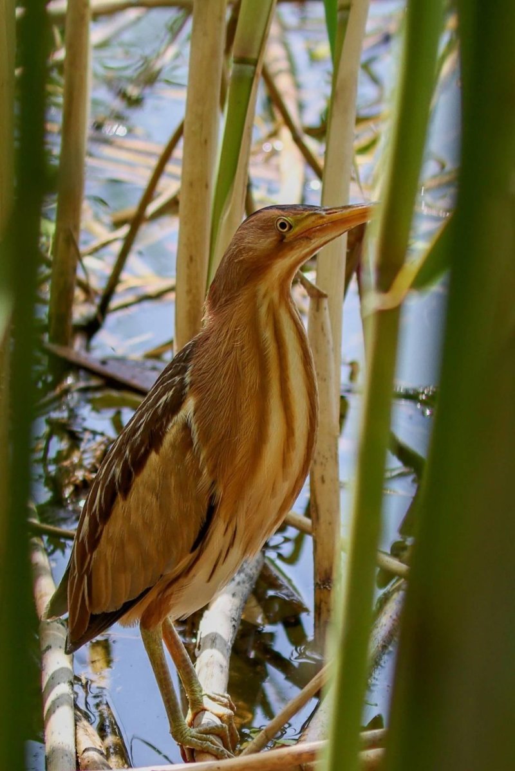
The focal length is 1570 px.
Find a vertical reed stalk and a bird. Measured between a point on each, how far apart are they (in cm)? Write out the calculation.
Vertical reed stalk: pixel (324, 471), depth ≈ 78.6 cm
Bird: pixel (205, 462), depth ≈ 68.3 cm
Gap across the image ≈ 5.7 cm
Depth gap = 78.6 - 68.3 = 10.3 cm
Straight-line distance = √(gap across the image² + depth gap²) = √(5.7² + 10.3²) = 11.8 cm
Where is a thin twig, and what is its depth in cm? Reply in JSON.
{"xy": [134, 231], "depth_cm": 104.5}
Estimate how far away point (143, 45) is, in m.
1.407
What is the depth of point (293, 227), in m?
0.647
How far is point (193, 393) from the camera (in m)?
0.684
